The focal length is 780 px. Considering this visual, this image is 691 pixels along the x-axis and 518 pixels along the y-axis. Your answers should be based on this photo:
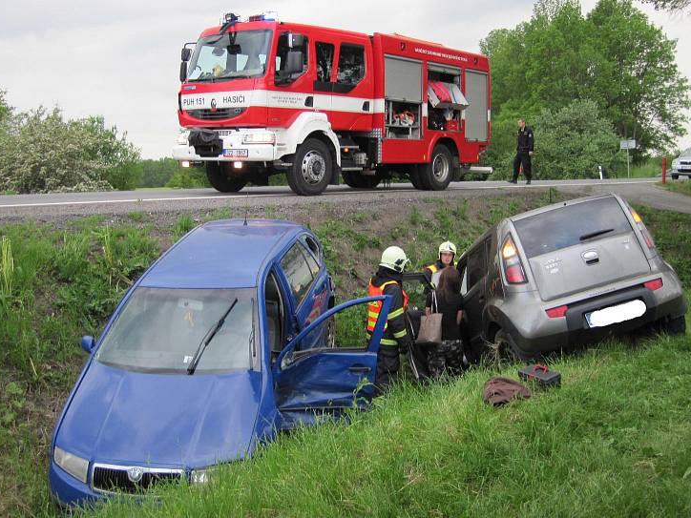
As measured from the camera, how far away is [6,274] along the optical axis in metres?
7.75

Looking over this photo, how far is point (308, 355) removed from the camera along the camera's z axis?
19.1 ft

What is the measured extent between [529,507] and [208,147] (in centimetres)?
1155

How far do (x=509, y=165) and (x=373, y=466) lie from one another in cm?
4437

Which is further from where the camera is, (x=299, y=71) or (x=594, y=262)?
(x=299, y=71)

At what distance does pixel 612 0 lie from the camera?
69304mm

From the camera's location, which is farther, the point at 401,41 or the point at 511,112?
the point at 511,112

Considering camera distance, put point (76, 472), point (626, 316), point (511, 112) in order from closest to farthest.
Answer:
point (76, 472)
point (626, 316)
point (511, 112)

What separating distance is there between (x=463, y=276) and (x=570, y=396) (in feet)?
14.5

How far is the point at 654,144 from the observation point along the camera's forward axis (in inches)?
2774

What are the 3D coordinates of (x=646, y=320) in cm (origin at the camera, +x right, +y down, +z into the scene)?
(247, 50, 640)

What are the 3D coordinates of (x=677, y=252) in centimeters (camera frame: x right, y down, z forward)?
(578, -12, 1361)

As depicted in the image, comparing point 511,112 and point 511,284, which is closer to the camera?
point 511,284

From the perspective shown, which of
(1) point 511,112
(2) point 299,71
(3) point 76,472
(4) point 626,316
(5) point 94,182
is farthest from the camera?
(1) point 511,112

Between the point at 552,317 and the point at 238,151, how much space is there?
8.69 metres

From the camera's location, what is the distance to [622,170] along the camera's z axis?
46237 mm

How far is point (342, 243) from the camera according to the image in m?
11.9

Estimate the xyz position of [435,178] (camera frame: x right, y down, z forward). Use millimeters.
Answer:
(2082, -1851, 18010)

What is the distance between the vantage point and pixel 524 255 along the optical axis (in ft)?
22.2

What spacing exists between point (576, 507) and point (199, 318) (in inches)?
133

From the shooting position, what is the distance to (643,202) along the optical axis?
17.8 m

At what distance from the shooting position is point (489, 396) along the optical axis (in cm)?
504

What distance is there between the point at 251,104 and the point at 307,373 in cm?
869
